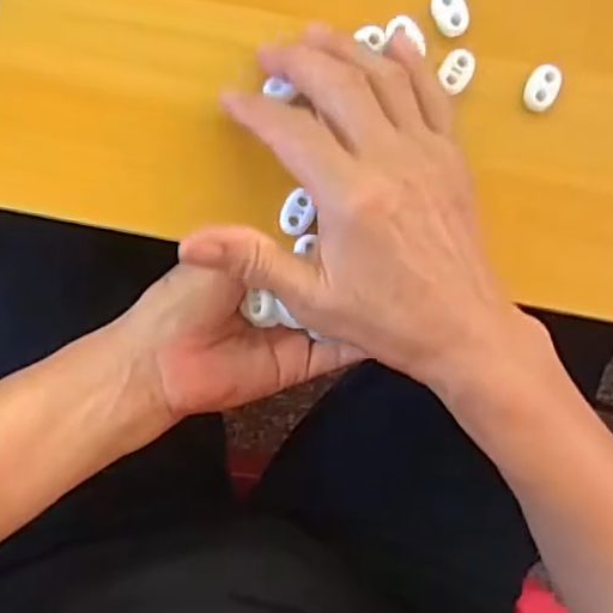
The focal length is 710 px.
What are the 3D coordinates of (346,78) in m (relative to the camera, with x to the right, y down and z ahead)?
(0.015, -0.096, 0.310)

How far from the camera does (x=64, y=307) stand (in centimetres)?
40.3

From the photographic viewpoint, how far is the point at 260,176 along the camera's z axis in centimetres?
36.1

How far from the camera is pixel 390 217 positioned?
289 millimetres

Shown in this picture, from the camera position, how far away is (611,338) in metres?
0.469

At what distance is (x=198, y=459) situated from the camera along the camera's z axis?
510 mm

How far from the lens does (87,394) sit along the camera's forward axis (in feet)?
1.049

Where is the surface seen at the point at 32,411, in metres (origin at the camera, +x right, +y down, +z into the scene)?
(-0.125, 0.048, 0.310)

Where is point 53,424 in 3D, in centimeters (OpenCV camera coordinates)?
(-11.7, 5.4, 31.2)

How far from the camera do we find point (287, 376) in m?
0.370

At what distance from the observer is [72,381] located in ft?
1.050

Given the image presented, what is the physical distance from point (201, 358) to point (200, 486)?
200mm

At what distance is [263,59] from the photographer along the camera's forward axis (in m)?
0.331
